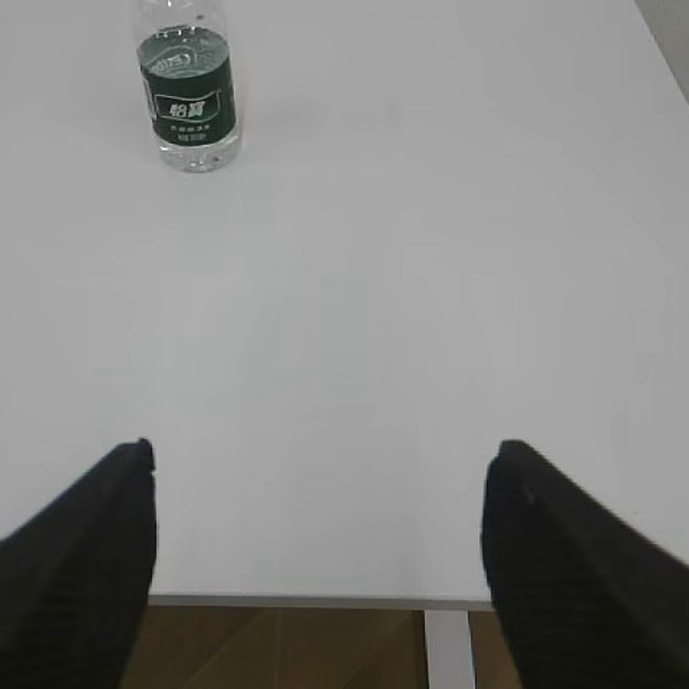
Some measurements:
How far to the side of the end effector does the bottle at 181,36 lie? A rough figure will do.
Left by 8 cm.

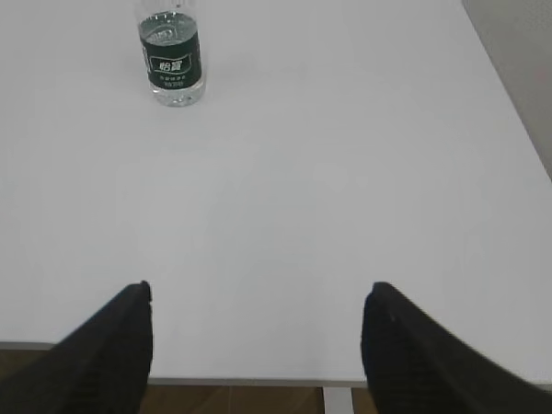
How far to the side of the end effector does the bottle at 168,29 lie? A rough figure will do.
Left by 8 cm.

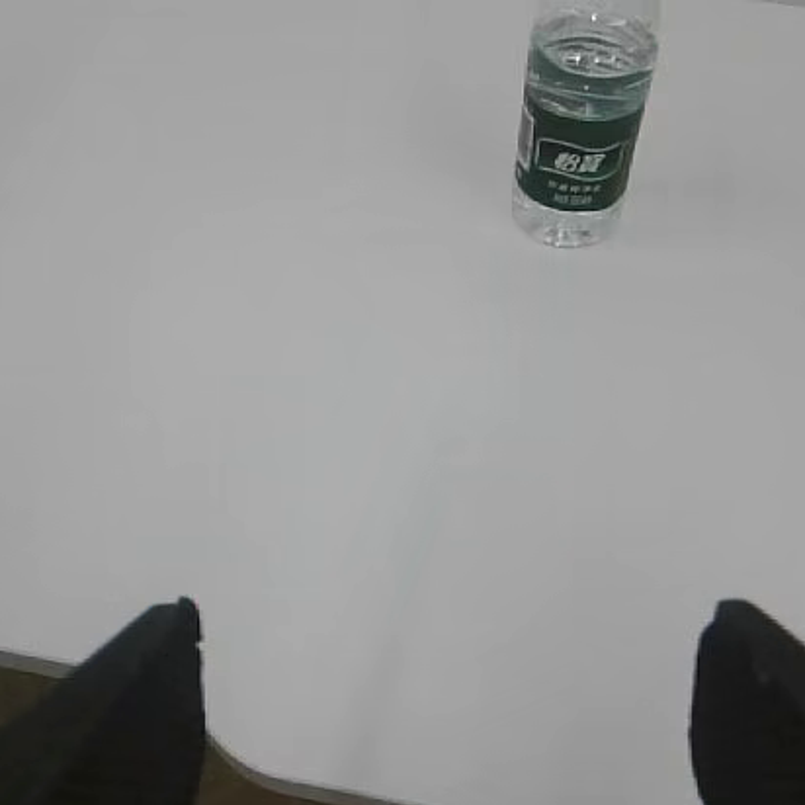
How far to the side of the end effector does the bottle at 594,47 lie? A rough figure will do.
Right by 7 cm.

